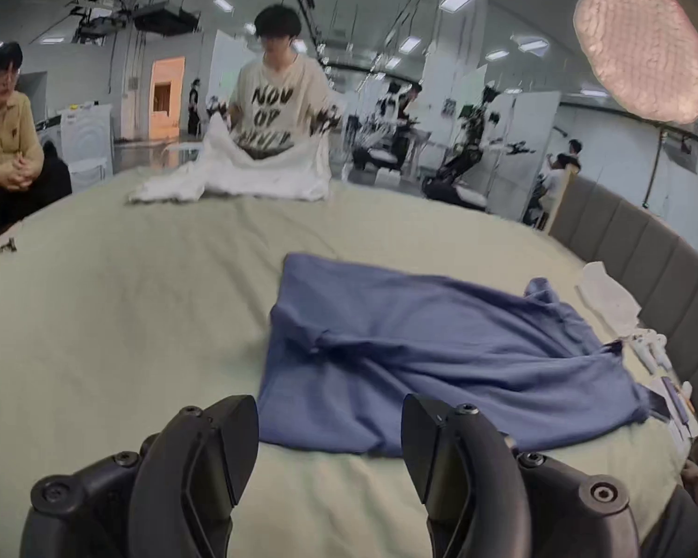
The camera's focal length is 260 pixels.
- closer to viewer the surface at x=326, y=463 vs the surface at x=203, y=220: The surface at x=326, y=463.
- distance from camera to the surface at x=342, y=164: 162 inches.
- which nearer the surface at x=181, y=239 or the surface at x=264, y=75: The surface at x=181, y=239.
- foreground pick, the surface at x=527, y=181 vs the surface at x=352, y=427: The surface at x=352, y=427.
